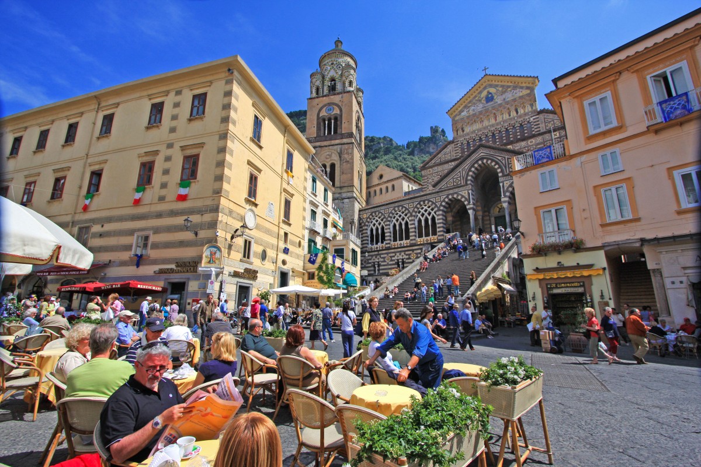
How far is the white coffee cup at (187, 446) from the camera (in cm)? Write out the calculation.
Edge pixels: (185, 436), (186, 457)
Actual size ≈ 12.2 cm
Apparent size = √((186 - 185)² + (457 - 436)²) = 21 px
Focal length ≈ 340 px
Depth = focal length · actual size / apparent size = 340 · 12.2 / 21 = 197.5 cm
